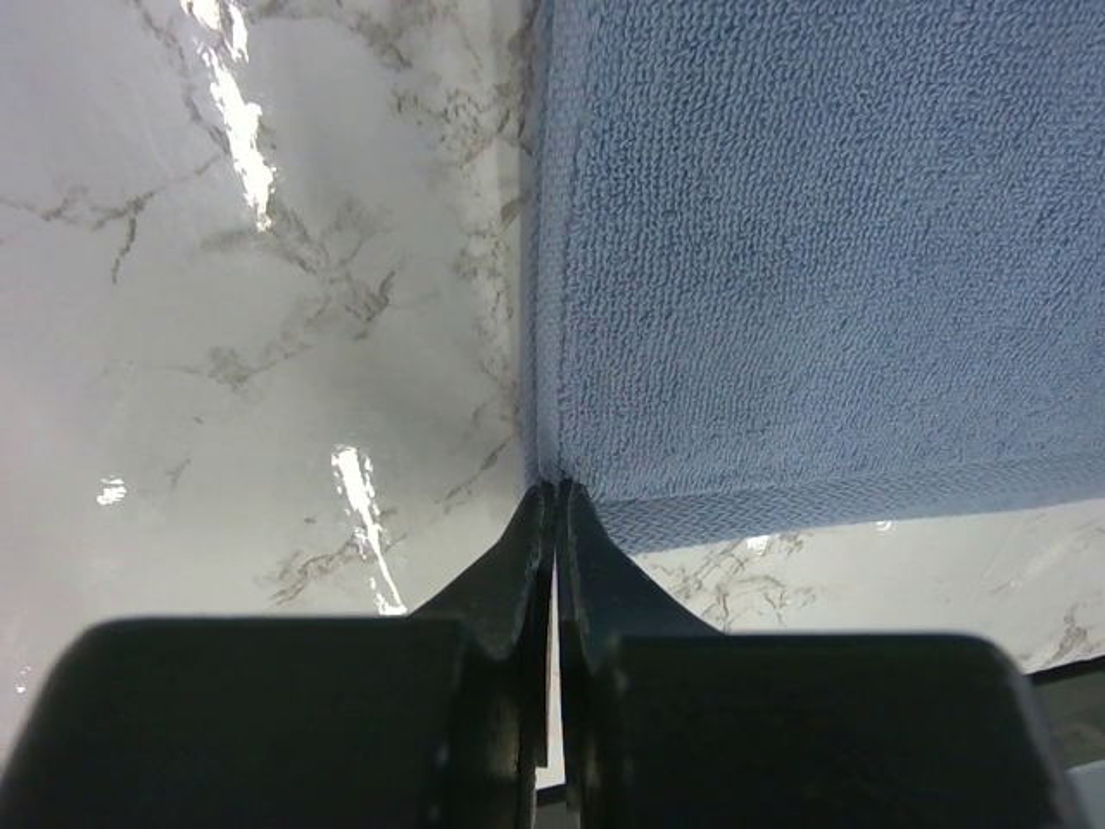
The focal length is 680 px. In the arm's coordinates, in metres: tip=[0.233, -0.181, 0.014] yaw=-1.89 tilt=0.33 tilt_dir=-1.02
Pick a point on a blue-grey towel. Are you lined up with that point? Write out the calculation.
Blue-grey towel: at (815, 297)
Where the gripper would land: (549, 483)
Offset right in the image ~ 0.054 m
Offset up in the image ~ 0.042 m
Image right, in the arm's axes = (cos(yaw), sin(yaw)) = (cos(-1.89), sin(-1.89)) = (-0.314, -0.949)
Image up, in the arm's axes = (-sin(yaw), cos(yaw)) = (0.949, -0.314)
Move = offset right * image right + offset up * image up = 0.054 * (-0.314, -0.949) + 0.042 * (0.949, -0.314) = (0.023, -0.064) m
Goal = tip + move = (0.233, -0.181) + (0.023, -0.064) = (0.256, -0.245) m
Distance to move = sqrt(0.023**2 + (-0.064)**2) = 0.068 m
Lined up (within 0.02 m)? 0.068 >= 0.02, so no
